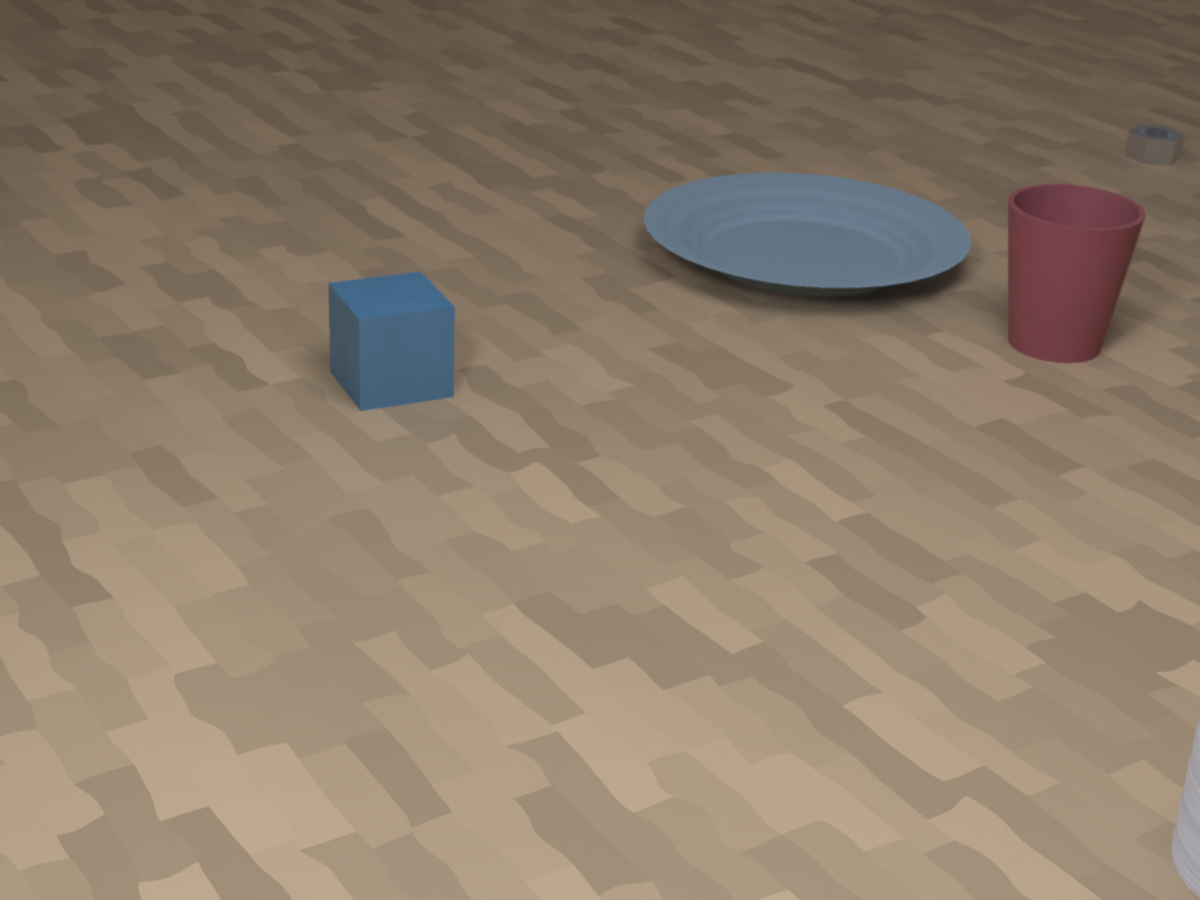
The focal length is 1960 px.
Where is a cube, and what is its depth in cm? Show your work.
Pixel: (391, 340)
Opposite edges: (384, 276), (400, 404)
Apparent size = √((400 − 384)² + (404 − 276)²) = 129 px
Real size ≈ 6.3 cm
Depth = focal length × real size / apparent size = 1960 × 6.3 / 129 = 95.7 cm
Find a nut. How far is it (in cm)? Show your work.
Pixel: (1154, 145)
Opposite edges: (1127, 142), (1181, 147)
Apparent size = √((1181 − 1127)² + (147 − 142)²) = 54 px
Real size ≈ 3.5 cm
Depth = focal length × real size / apparent size = 1960 × 3.5 / 54 = 127.0 cm
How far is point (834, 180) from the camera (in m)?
1.178
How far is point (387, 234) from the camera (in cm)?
111.9
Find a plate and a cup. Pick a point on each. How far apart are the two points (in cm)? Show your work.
Plate: at (807, 232), depth ≈ 114.0 cm
Cup: at (1067, 267), depth ≈ 96.7 cm
Difference across the image ≈ 11.6 cm
Depth difference = 114.0 − 96.7 = 17.3 cm
Straight-line distance = √(difference across the image² + depth difference²) = √(11.6² + 17.3²) = 20.8 cm
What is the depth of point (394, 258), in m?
1.087
